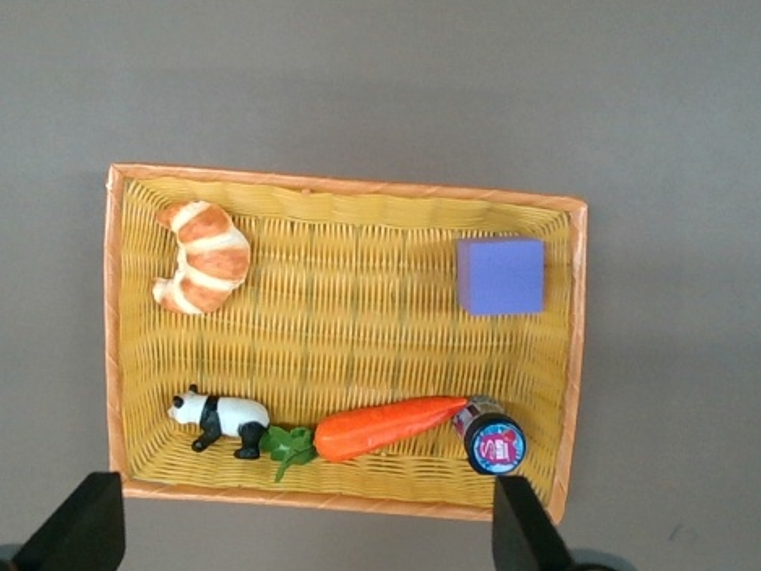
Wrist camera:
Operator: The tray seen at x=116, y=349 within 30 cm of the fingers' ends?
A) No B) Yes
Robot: A
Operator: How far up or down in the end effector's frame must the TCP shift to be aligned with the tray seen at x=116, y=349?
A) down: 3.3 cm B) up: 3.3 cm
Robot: A
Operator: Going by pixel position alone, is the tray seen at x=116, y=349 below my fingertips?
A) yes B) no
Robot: B
